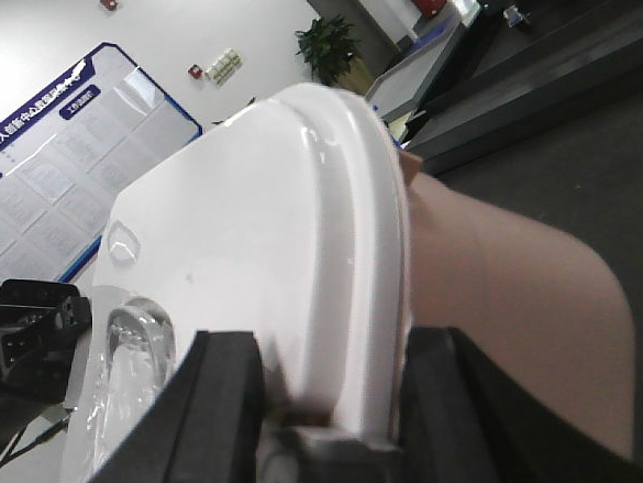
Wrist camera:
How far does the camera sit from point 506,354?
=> 6.4 inches
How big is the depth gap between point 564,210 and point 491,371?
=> 24.1 inches
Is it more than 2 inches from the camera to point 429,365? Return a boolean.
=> true
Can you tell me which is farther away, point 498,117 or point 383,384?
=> point 498,117
